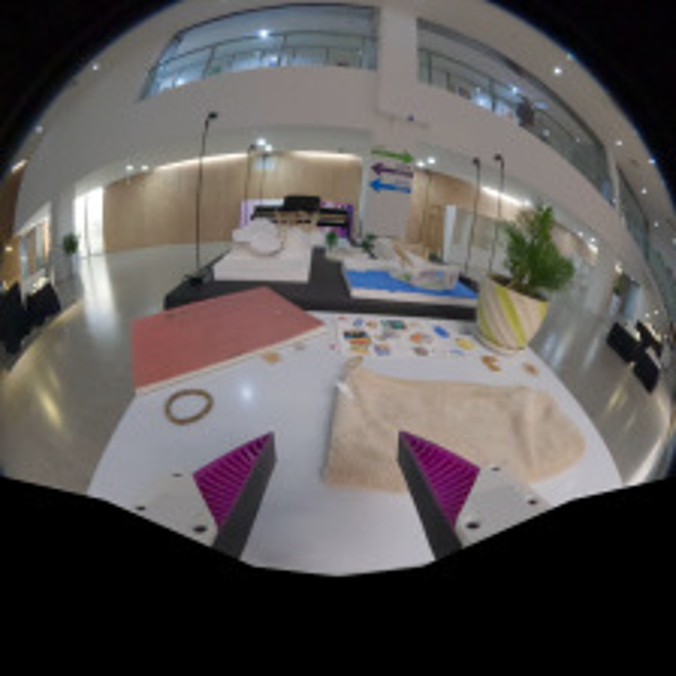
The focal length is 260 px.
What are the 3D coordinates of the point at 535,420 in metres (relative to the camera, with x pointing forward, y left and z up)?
(0.293, -0.292, -0.124)

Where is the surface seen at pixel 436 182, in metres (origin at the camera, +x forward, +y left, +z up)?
(4.628, -2.071, 3.278)

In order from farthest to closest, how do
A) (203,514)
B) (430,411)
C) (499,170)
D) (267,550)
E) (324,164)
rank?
(324,164) > (499,170) > (430,411) > (267,550) > (203,514)

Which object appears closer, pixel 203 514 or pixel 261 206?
pixel 203 514

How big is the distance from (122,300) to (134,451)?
3.437 meters

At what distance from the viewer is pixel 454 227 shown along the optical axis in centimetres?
497.2

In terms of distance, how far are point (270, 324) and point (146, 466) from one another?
0.357m

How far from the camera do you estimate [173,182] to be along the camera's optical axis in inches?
166.15

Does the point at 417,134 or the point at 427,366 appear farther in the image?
the point at 417,134

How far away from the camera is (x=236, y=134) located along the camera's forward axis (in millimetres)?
2736

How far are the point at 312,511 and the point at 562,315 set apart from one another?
213.90 inches

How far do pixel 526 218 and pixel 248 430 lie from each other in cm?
69.7

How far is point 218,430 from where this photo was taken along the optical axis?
28.5cm

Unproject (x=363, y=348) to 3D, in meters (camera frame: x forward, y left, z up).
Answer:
(0.486, -0.046, -0.021)

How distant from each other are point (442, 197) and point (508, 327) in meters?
5.573

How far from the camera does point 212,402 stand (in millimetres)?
322

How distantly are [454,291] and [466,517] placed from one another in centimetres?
88.3

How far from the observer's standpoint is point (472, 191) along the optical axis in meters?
4.665

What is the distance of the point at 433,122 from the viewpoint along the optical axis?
2478mm

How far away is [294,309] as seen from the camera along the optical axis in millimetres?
575

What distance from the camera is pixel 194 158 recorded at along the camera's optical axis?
381.8 centimetres

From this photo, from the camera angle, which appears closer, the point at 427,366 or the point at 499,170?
the point at 427,366

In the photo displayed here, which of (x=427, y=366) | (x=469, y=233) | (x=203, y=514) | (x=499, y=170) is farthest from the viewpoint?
(x=469, y=233)
